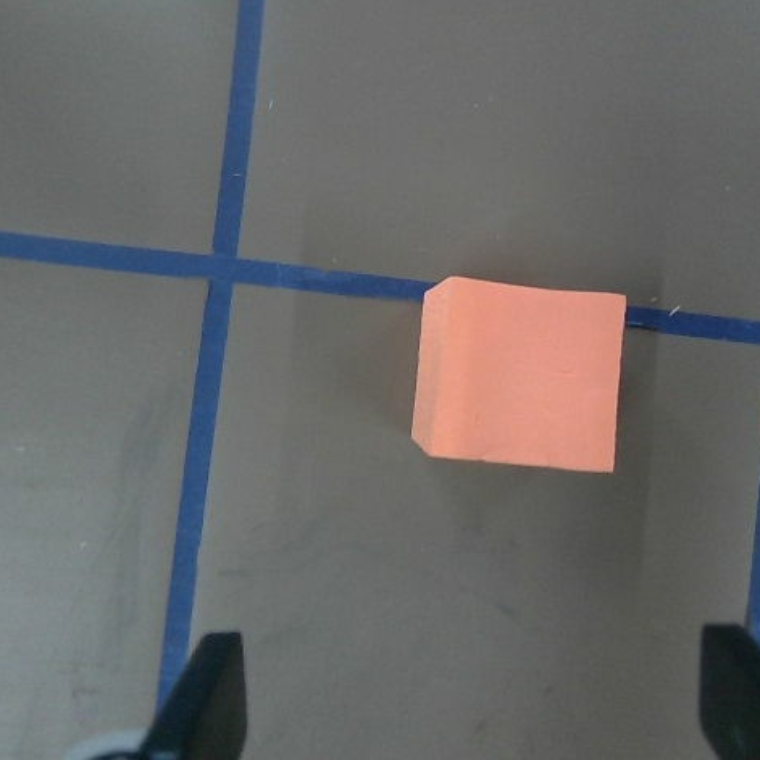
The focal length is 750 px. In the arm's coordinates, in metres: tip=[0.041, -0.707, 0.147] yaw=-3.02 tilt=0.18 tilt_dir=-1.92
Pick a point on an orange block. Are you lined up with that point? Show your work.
Orange block: pixel (517, 384)
Going straight down, the gripper lands at: (414, 540)
Offset right in the image ~ 0.028 m
Offset up in the image ~ 0.060 m
Image right, in the arm's axes = (cos(yaw), sin(yaw)) = (cos(-3.02), sin(-3.02)) = (-0.993, -0.121)
Image up, in the arm's axes = (-sin(yaw), cos(yaw)) = (0.121, -0.993)
Move = offset right * image right + offset up * image up = 0.028 * (-0.993, -0.121) + 0.060 * (0.121, -0.993) = (-0.021, -0.063) m
Goal = tip + move = (0.041, -0.707) + (-0.021, -0.063) = (0.020, -0.770) m
Length of the move = sqrt((-0.021)**2 + (-0.063)**2) = 0.066 m
Lined up (within 0.02 m)? 0.066 >= 0.02, so no
